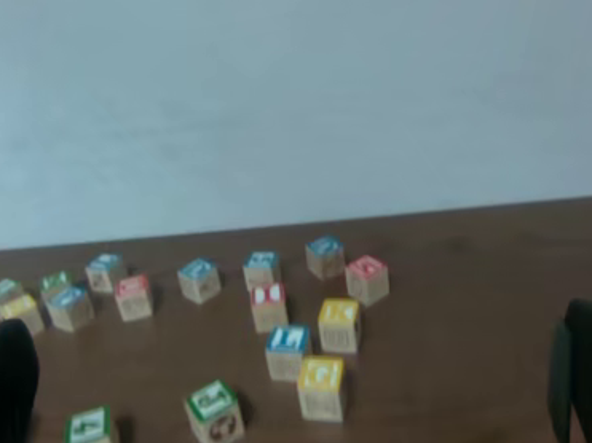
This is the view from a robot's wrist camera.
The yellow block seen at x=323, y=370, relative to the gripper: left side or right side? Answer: right
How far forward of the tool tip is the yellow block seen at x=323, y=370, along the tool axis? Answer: 8.1 inches
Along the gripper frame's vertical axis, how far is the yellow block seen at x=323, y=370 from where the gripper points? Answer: 8.5 inches down
